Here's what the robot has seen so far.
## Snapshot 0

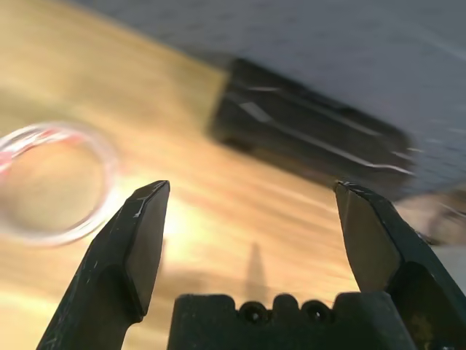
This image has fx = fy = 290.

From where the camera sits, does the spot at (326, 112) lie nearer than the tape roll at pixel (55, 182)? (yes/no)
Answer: no
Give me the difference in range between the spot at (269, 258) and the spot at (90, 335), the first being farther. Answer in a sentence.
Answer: The difference in camera distance, the spot at (269, 258) minus the spot at (90, 335), is 0.181 meters.
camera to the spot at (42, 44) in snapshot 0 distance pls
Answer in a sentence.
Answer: The estimated depth of the spot at (42, 44) in snapshot 0 from the camera is 0.251 meters.
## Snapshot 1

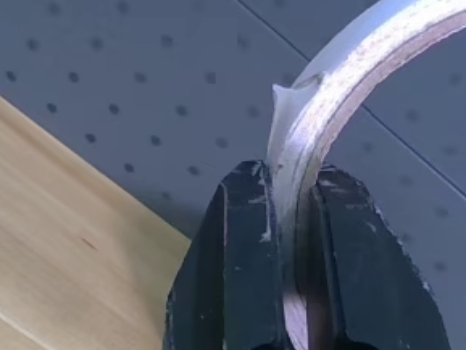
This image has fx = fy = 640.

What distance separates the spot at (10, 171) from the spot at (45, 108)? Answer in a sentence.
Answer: The direct distance between the spot at (10, 171) and the spot at (45, 108) works out to 0.039 meters.
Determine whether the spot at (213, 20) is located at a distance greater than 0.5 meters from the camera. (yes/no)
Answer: no
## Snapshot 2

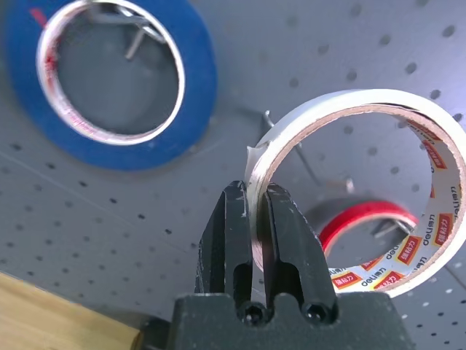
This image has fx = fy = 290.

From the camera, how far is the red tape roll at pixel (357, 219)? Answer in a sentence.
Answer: The red tape roll at pixel (357, 219) sits 0.212 meters from the camera.
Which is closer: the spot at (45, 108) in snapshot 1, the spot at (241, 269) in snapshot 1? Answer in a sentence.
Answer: Of the two, the spot at (45, 108) in snapshot 1 and the spot at (241, 269) in snapshot 1, the one nearest the camera is the spot at (241, 269) in snapshot 1.
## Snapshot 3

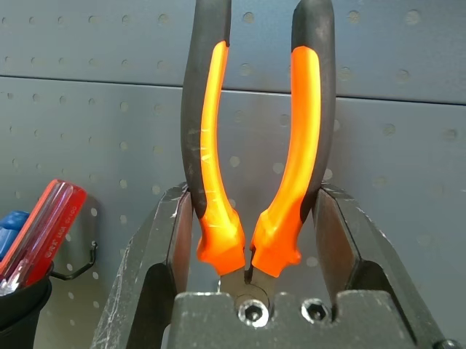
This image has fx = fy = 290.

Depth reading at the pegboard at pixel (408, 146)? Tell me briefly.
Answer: The depth of the pegboard at pixel (408, 146) is 0.133 meters.
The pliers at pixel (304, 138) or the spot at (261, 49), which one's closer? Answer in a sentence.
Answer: Looking at the spot at (261, 49) and the pliers at pixel (304, 138), what sits nearer the lens is the pliers at pixel (304, 138).
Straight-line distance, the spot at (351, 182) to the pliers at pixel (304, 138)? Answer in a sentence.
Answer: As the crow flies, the spot at (351, 182) to the pliers at pixel (304, 138) is 0.046 meters.
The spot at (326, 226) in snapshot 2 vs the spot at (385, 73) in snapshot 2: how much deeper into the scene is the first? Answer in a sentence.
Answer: The depth of the spot at (326, 226) in snapshot 2 exceeds that of the spot at (385, 73) in snapshot 2 by 0.052 meters.
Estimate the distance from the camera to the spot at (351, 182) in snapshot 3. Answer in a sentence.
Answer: From where the picture was taken, the spot at (351, 182) in snapshot 3 is about 0.143 meters away.
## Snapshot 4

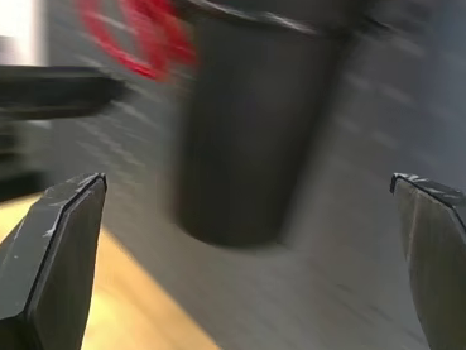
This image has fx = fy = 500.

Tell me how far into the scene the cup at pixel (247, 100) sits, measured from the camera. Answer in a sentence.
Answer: The cup at pixel (247, 100) appears at a camera distance of 0.194 meters.
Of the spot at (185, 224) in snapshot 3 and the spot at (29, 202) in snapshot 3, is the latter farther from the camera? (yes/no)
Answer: yes
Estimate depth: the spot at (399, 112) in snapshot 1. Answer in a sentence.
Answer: The z-distance from the camera to the spot at (399, 112) in snapshot 1 is 0.278 meters.
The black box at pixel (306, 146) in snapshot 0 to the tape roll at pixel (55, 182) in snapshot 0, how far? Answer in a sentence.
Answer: distance from the black box at pixel (306, 146) in snapshot 0 to the tape roll at pixel (55, 182) in snapshot 0 is roughly 0.206 meters
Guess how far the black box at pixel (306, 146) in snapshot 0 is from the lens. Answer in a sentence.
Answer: From the lens, the black box at pixel (306, 146) in snapshot 0 is about 0.255 meters away.
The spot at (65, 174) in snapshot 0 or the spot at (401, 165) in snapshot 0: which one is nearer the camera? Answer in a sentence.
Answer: Comparing the spot at (65, 174) in snapshot 0 and the spot at (401, 165) in snapshot 0, the smaller distance from the camera belongs to the spot at (65, 174) in snapshot 0.
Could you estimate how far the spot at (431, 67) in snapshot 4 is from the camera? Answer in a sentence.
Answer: The depth at the spot at (431, 67) in snapshot 4 is 0.236 meters.
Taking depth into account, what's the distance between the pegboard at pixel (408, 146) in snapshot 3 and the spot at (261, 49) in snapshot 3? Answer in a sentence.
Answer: The 3D distance between the pegboard at pixel (408, 146) in snapshot 3 and the spot at (261, 49) in snapshot 3 comes to 0.085 meters.
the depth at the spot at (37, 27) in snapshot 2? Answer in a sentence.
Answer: The z-distance from the camera to the spot at (37, 27) in snapshot 2 is 0.154 meters.
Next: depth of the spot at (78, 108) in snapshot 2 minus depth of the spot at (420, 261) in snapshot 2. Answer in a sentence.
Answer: Depth-wise, the spot at (78, 108) in snapshot 2 exceeds the spot at (420, 261) in snapshot 2 by 0.057 meters.
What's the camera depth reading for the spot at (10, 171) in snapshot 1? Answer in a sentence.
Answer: From the lens, the spot at (10, 171) in snapshot 1 is about 0.301 meters away.
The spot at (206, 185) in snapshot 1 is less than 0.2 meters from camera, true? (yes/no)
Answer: no
